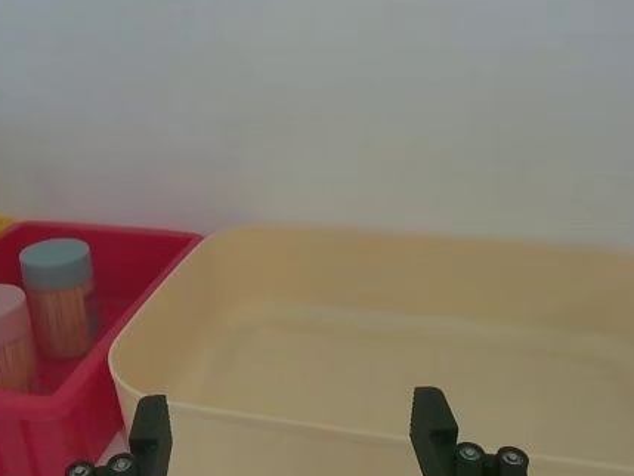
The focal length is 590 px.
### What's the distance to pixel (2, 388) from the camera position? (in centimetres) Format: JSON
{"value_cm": 33}

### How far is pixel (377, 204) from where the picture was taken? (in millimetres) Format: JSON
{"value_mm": 485}

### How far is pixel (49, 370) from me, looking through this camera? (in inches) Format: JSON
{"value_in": 16}

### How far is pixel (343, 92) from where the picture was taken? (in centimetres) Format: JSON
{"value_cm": 46}

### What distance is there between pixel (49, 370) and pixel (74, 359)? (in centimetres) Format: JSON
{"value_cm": 2}

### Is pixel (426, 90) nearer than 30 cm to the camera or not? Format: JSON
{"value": false}

